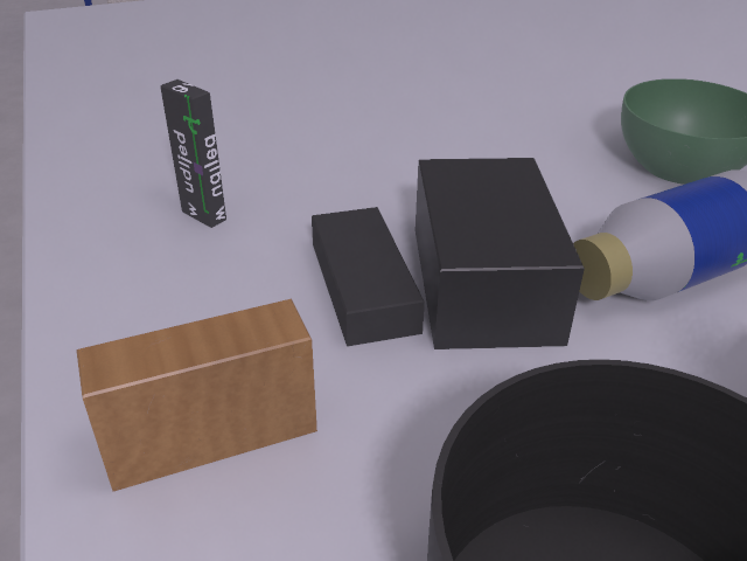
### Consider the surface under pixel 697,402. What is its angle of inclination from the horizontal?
90°

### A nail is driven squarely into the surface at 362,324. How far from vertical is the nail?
90°

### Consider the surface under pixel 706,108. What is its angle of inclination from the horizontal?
74°

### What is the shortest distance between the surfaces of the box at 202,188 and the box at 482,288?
109 mm

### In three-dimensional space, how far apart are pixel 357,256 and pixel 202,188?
103 mm

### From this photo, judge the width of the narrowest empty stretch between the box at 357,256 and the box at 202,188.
58 mm

